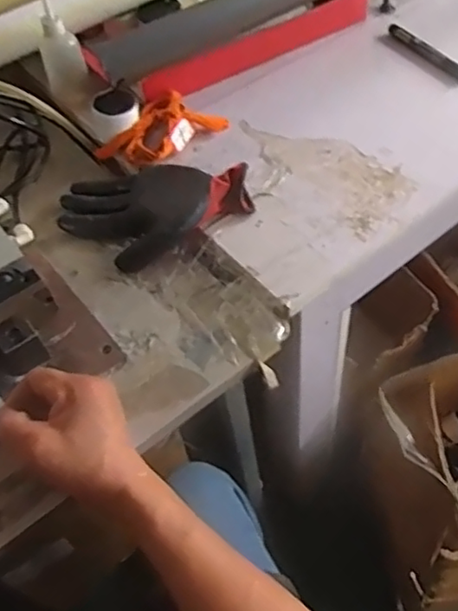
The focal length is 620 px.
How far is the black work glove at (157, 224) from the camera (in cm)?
64.2
